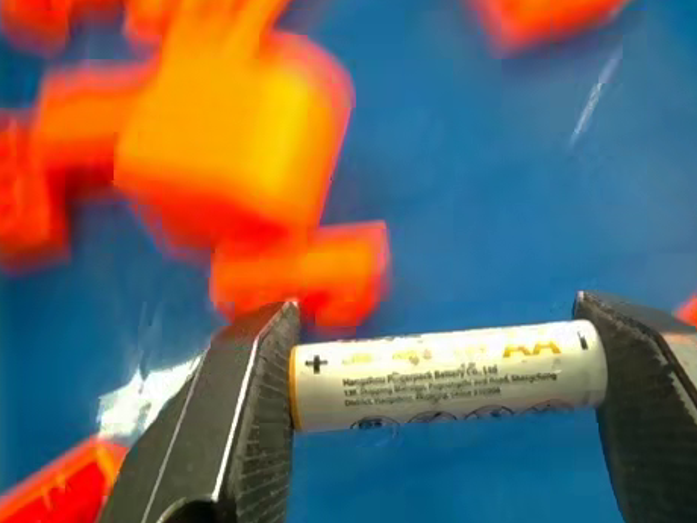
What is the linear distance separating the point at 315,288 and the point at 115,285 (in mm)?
52

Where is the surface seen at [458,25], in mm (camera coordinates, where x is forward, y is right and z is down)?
(162, 30, -64)

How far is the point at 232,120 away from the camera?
11.6cm

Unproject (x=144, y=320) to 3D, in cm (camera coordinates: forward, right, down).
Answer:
(13.7, -4.7, 1.4)

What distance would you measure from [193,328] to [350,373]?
0.193ft

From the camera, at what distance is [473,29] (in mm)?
161

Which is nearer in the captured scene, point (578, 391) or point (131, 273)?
point (578, 391)

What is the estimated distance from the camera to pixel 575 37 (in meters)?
0.16

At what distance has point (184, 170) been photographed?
0.11m

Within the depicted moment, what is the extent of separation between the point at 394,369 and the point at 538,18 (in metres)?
0.11

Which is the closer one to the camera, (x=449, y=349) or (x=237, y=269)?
(x=449, y=349)

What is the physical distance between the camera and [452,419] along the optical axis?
87 millimetres

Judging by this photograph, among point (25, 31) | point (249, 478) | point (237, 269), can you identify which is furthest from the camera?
point (25, 31)

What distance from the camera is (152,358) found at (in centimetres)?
13.3

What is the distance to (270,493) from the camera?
0.239 feet

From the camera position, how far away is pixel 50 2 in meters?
0.17

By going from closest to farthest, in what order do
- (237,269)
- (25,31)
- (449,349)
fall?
1. (449,349)
2. (237,269)
3. (25,31)

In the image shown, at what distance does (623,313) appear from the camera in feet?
0.28

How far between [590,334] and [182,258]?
0.302 feet

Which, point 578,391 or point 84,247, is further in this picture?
point 84,247

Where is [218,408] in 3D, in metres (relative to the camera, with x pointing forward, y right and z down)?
(0.069, -0.015, 0.017)

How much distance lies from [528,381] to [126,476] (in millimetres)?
56

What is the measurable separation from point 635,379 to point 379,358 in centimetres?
3.5
